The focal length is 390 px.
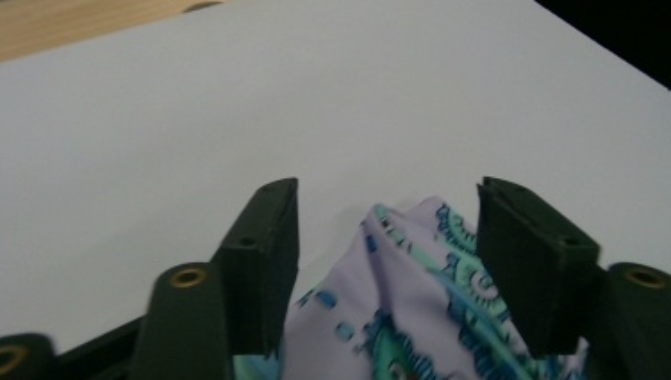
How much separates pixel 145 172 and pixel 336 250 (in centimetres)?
10.2

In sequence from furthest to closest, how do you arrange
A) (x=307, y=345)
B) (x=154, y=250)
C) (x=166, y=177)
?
(x=166, y=177)
(x=154, y=250)
(x=307, y=345)

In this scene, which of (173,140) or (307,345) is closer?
(307,345)

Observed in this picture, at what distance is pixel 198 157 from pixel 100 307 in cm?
8.2

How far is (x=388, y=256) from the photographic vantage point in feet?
0.558

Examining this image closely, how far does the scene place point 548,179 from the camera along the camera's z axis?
0.225 metres

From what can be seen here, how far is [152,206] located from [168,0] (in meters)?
0.204

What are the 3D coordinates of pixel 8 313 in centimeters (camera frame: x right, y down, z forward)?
(-12.6, 4.7, 15.3)

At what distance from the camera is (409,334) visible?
0.505 feet

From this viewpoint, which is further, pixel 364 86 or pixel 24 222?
pixel 364 86

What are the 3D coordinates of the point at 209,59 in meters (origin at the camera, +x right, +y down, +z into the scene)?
(-0.079, -0.082, 0.246)

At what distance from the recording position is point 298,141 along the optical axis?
217mm

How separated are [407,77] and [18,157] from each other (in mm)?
222

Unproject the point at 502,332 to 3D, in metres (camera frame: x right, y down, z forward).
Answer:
(0.068, 0.058, 0.155)

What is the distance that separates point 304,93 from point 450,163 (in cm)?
9.8

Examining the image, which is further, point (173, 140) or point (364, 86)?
point (364, 86)

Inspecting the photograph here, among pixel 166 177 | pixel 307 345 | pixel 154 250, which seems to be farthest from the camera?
pixel 166 177

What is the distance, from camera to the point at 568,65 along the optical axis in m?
0.294

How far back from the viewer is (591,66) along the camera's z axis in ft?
0.976

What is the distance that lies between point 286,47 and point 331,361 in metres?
0.200

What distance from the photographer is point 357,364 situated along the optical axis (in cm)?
14.7

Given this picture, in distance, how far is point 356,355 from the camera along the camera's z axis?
0.150 metres

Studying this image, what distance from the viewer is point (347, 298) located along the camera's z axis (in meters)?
0.162
